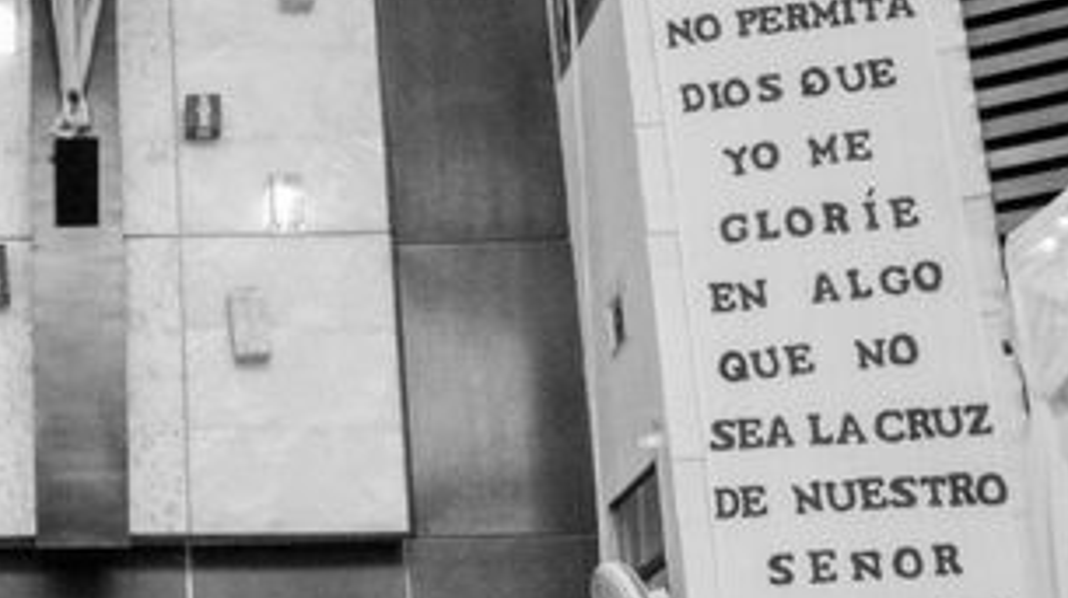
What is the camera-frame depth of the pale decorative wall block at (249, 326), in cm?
820.3
